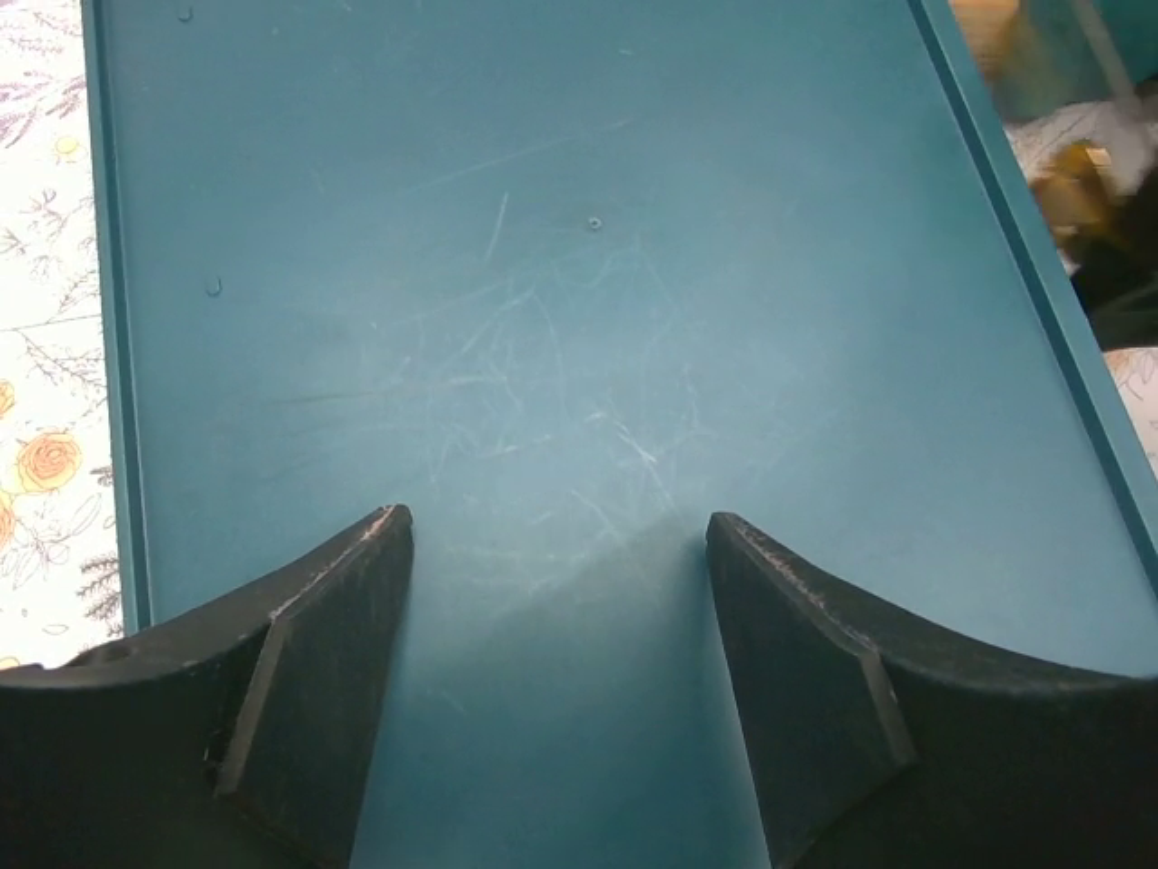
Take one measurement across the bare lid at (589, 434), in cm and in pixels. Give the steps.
Actual size ≈ 21.6 cm
Opposite edges: (138, 434), (1084, 434)
Apparent size = 1084 - 138 = 946 px
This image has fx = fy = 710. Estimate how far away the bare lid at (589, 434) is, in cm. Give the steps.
Depth = focal length · actual size / apparent size = 710 · 21.6 / 946 = 16.2 cm
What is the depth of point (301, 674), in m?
0.092
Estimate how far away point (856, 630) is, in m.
0.084
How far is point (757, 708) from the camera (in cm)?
11.5
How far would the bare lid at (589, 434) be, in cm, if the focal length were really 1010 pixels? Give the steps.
Depth = focal length · actual size / apparent size = 1010 · 21.6 / 946 = 23.1 cm
